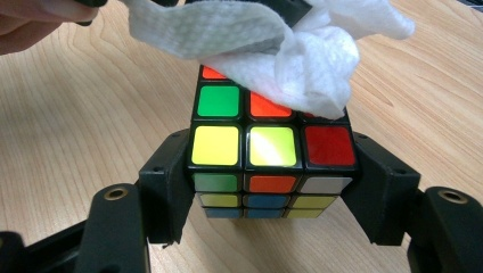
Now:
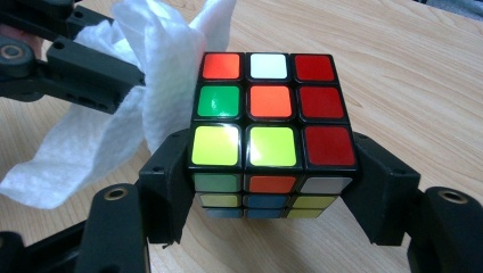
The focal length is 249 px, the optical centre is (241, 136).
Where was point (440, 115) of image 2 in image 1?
[473, 125]
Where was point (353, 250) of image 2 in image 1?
[374, 253]
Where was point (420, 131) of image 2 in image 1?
[452, 139]
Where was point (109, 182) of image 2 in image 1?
[121, 150]
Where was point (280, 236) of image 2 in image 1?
[300, 229]
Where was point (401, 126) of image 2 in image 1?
[432, 132]
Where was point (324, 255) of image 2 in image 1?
[343, 254]
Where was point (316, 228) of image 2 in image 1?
[337, 225]
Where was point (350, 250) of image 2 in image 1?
[370, 253]
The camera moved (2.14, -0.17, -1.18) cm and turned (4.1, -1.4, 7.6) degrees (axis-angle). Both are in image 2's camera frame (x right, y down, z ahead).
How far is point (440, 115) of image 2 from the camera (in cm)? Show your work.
Match in image 1: (473, 125)
Lens distortion: small
Corrected for the turn = (473, 125) rotated by (-4.1, 1.4, -7.6) degrees = (481, 111)
Disparity in x = 481 - 440 = 41 px
Pixels from centre = 481 - 241 = 240 px
Depth = (focal length · move right - pixels from centre · move ahead) / disparity = (249 · 2.14 - 240 · (-1.18)) / 41 = (532.86 - (-283.2)) / 41 = 816.06 / 41 = 19.9 cm
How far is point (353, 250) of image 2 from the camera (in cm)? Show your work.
Match in image 1: (374, 253)
Lens distortion: small
Corrected for the turn = (374, 253) rotated by (-4.1, 1.4, -7.6) degrees = (403, 257)
Disparity in x = 403 - 353 = 50 px
Pixels from centre = 403 - 241 = 162 px
Depth = (focal length · move right - pixels from centre · move ahead) / disparity = (249 · 2.14 - 162 · (-1.18)) / 50 = (532.86 - (-191.16)) / 50 = 724.02 / 50 = 14.5 cm
